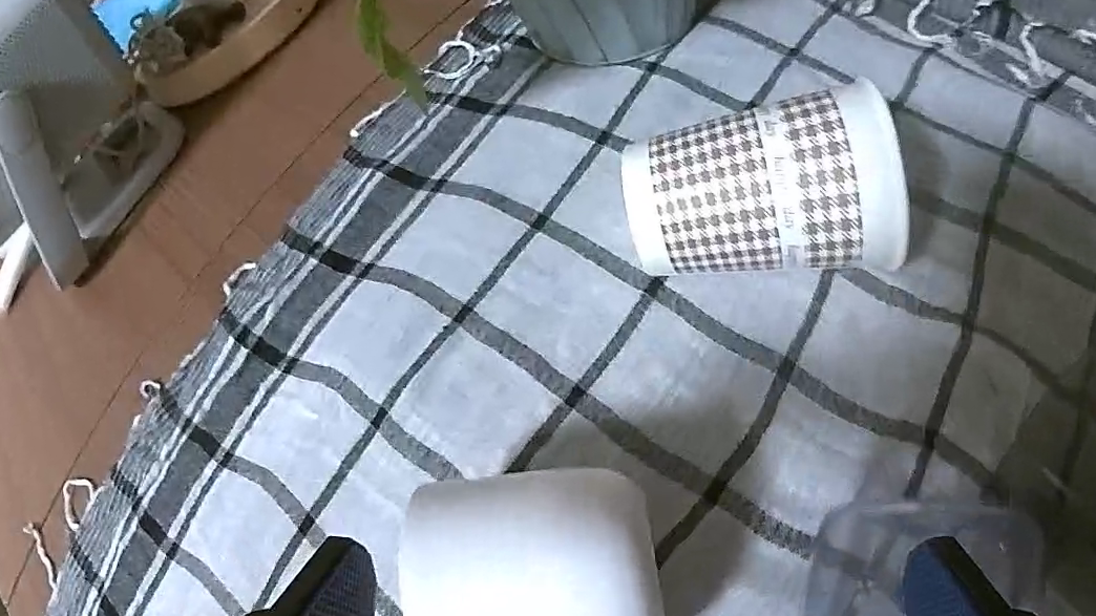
Input: Held up as a printed transparency and seen from its reverse side, which side of the plain white cup located at (527, 576) would the houndstooth paper cup located at (795, 184) be on, right or left?
Output: Left
Input: To widen the gap between the plain white cup located at (527, 576) and the houndstooth paper cup located at (795, 184), which way in the picture should the plain white cup located at (527, 576) be slid, right or left?
Output: Left
Input: A caption banner slides in from one edge of the photo. From which edge, bottom or top, must it come to cover the plain white cup located at (527, 576) before the houndstooth paper cup located at (795, 184)?
Output: Bottom
Input: If the photo were rotated 90 degrees clockwise, which would be further right: the plain white cup located at (527, 576) or the houndstooth paper cup located at (795, 184)?
Output: The houndstooth paper cup
